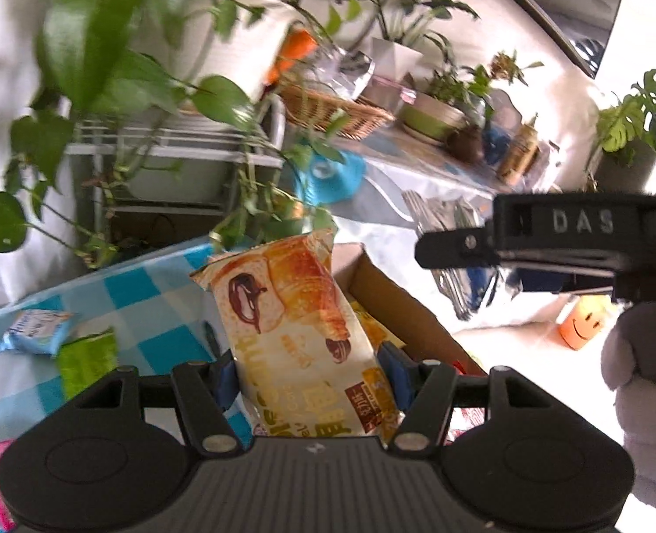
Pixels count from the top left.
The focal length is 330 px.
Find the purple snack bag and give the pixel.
The camera can't see the purple snack bag from here.

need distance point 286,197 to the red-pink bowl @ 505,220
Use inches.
The camera can't see the red-pink bowl from here.

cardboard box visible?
Yes.

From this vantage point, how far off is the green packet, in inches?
Depth: 8.5 inches.

